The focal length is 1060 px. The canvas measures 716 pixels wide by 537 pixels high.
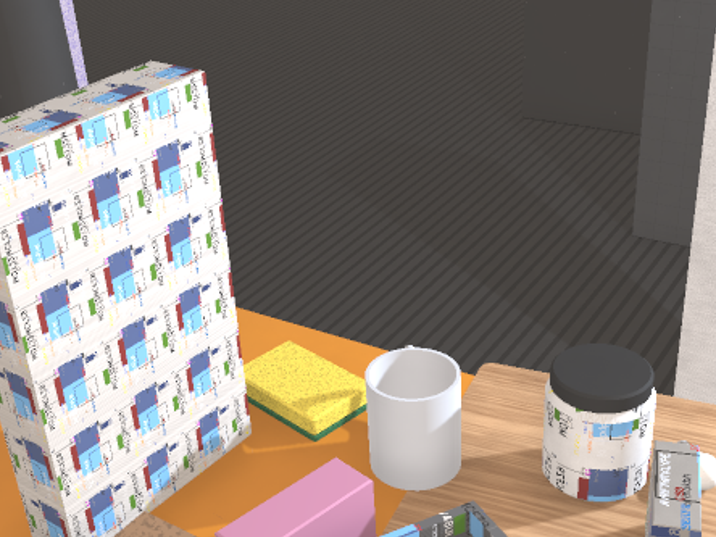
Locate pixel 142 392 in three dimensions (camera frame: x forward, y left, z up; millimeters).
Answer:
(757, 155, -90)

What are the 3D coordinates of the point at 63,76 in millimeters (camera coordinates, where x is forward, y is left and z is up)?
(859, 240, 156)

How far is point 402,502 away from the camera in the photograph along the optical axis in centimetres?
79.3

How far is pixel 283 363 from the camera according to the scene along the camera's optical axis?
92.5cm

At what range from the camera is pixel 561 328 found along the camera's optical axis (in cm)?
248.5

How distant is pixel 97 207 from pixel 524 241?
2287mm

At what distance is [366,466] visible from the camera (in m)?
0.832

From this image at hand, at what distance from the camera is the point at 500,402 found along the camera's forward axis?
0.898 metres

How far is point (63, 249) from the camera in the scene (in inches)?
26.19

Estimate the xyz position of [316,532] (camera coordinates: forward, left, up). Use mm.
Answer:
(708, 28, -178)

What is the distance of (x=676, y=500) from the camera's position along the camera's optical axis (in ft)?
2.197

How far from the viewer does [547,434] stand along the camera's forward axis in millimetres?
783

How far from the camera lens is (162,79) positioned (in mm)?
717
